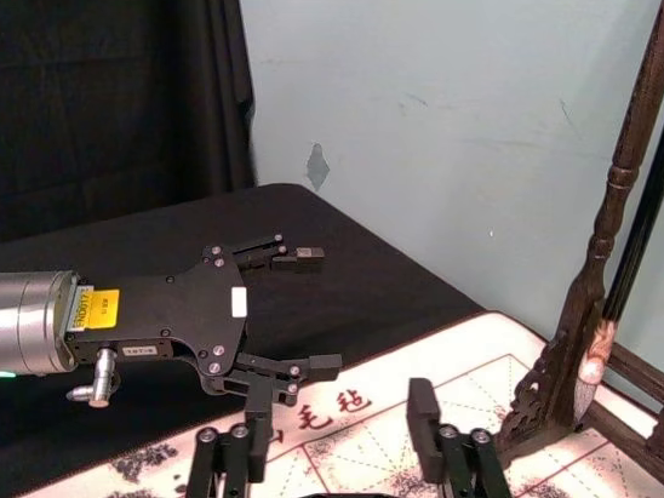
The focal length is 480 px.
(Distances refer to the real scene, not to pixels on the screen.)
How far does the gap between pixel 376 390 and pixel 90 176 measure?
2.133 ft

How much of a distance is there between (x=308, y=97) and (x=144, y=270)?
1.100ft

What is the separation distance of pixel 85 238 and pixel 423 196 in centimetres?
44.5

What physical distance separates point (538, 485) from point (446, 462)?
0.745 ft

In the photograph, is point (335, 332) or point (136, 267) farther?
point (136, 267)

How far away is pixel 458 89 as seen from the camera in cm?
44.6

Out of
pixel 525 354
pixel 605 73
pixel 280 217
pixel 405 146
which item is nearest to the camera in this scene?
pixel 605 73

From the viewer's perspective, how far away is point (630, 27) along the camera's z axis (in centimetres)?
31.1

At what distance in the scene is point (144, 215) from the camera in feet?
2.261

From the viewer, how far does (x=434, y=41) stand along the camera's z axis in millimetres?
457

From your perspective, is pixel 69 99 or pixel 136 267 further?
pixel 69 99

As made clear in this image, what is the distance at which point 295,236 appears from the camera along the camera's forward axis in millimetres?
614

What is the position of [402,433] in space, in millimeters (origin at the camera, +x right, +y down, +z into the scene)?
(51, 134, 348)

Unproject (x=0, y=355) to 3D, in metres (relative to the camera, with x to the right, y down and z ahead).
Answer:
(-0.167, 0.054, 0.234)

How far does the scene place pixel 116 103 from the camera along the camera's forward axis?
0.778m

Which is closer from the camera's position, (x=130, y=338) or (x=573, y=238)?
(x=130, y=338)

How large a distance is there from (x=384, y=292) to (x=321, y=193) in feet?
0.877

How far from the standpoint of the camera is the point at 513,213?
43.0 cm

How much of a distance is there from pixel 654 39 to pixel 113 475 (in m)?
0.395

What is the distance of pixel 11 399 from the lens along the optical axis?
0.380m

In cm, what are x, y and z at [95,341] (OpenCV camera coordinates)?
(-12.3, 4.8, 24.4)

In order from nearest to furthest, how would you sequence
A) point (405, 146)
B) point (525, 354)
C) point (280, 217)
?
point (525, 354) < point (405, 146) < point (280, 217)

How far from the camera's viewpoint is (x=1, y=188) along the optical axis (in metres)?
0.721
